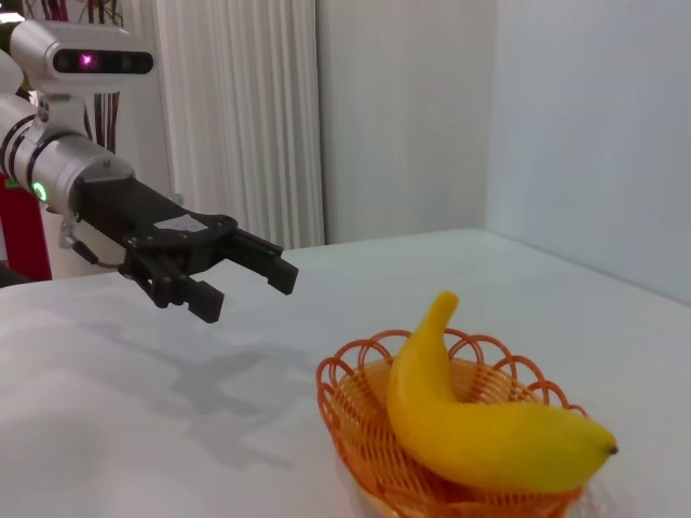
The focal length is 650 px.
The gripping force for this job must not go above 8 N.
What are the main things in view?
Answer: robot arm, banana, basket, white table, curtain
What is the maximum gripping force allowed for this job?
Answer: 8 N
10 in — is the basket at x=362, y=422 closer than that to the camera? Yes or no?
Answer: No.
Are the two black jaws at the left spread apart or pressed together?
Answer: The two black jaws are spread apart.
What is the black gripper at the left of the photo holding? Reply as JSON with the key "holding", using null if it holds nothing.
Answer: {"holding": null}
